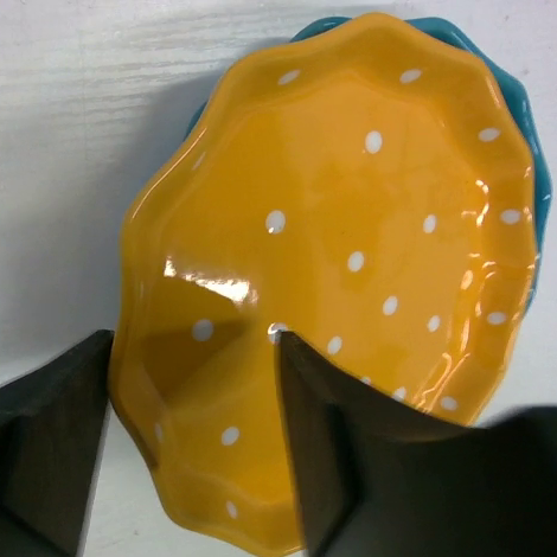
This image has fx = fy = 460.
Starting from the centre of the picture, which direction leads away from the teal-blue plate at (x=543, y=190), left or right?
left
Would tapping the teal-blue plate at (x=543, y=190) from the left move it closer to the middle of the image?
no
